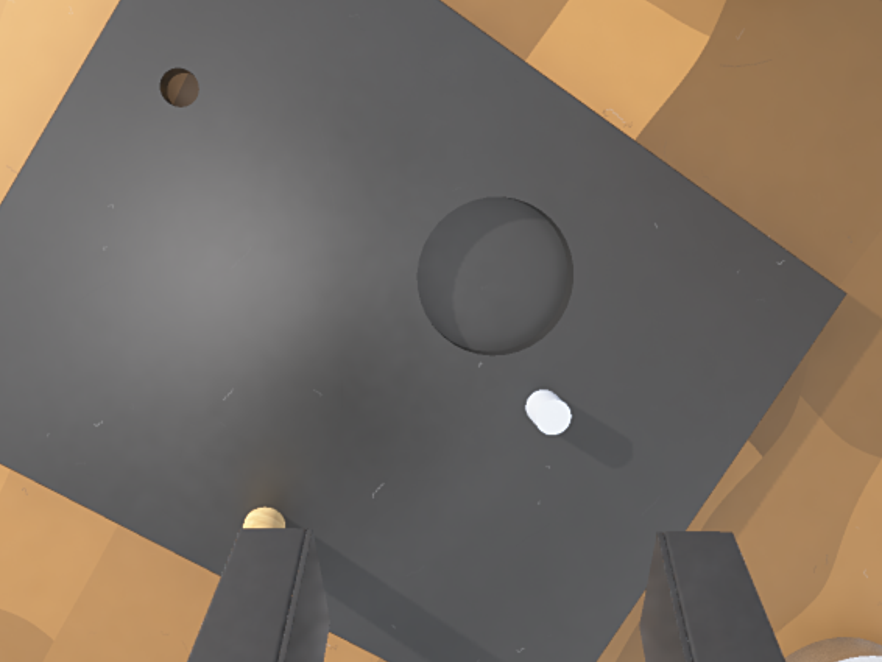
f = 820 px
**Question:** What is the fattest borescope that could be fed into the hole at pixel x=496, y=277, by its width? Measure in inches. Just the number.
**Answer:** 1.8

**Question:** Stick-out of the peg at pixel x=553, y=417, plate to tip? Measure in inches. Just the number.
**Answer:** 0.5

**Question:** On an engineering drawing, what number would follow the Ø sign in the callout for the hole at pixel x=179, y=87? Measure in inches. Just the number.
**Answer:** 0.4

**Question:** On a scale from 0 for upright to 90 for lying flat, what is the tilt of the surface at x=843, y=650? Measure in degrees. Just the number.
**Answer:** 2

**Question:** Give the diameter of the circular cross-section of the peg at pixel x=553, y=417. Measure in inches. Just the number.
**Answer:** 0.4

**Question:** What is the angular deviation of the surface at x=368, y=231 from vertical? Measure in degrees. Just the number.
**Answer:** 90

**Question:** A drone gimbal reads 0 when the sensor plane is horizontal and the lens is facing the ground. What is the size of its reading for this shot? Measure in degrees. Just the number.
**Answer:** 12

